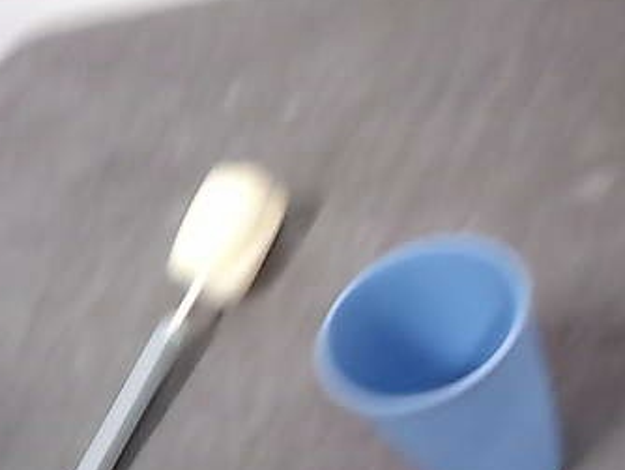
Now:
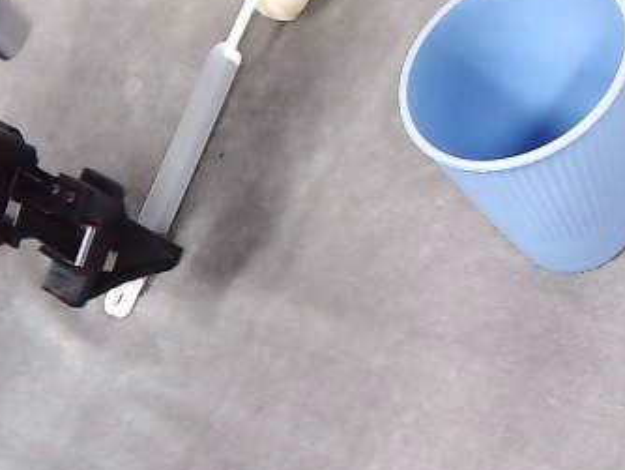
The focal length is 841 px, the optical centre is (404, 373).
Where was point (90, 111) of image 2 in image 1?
[39, 386]
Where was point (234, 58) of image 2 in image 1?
[182, 335]
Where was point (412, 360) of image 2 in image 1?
out of view
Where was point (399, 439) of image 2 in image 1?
out of view
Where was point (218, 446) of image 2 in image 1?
out of view
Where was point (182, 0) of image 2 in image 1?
[139, 289]
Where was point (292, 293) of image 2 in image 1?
out of view
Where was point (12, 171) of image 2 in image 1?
moved
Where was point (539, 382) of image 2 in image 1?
out of view
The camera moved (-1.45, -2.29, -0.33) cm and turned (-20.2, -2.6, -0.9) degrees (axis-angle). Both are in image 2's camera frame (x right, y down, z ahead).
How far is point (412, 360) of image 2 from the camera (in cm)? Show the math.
In image 1: out of view, so can't triangulate
Depth ≈ 39.4 cm
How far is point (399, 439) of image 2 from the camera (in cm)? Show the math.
In image 1: out of view, so can't triangulate
Depth ≈ 38.3 cm
